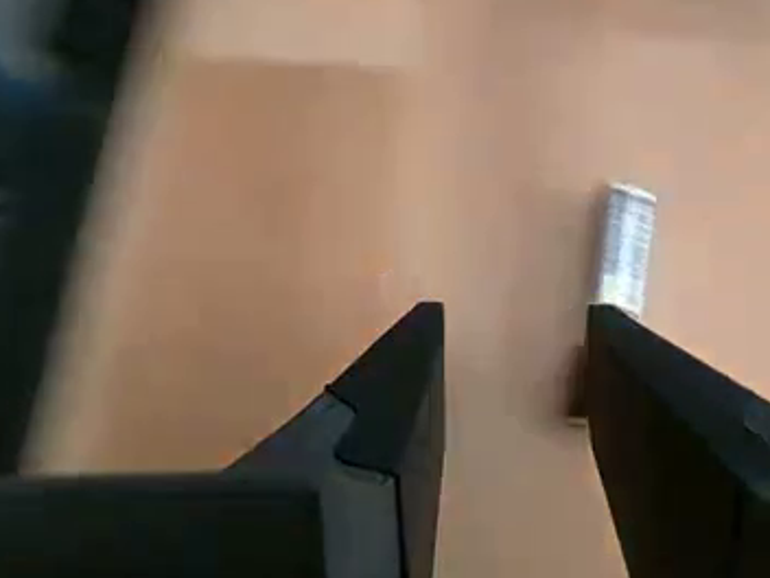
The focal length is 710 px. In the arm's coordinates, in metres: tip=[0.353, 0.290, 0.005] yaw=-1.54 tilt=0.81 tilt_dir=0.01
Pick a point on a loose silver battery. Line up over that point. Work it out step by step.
Loose silver battery: pixel (624, 248)
Where the gripper would land: (524, 357)
Gap right in the image ≈ 0.019 m
Gap up in the image ≈ 0.021 m
Image right, in the arm's axes = (cos(yaw), sin(yaw)) = (cos(-1.54), sin(-1.54)) = (0.031, -1.000)
Image up, in the arm's axes = (-sin(yaw), cos(yaw)) = (1.000, 0.031)
Move = gap right · image right + gap up · image up = 0.019 · (0.031, -1.000) + 0.021 · (1.000, 0.031) = (0.022, -0.018) m
Goal = tip + move = (0.353, 0.290) + (0.022, -0.018) = (0.375, 0.272) m
Length of the move = √(0.022² + (-0.018)²) = 0.028 m
Lined up before moving (within 0.02 m)? 0.028 ≥ 0.02, so no
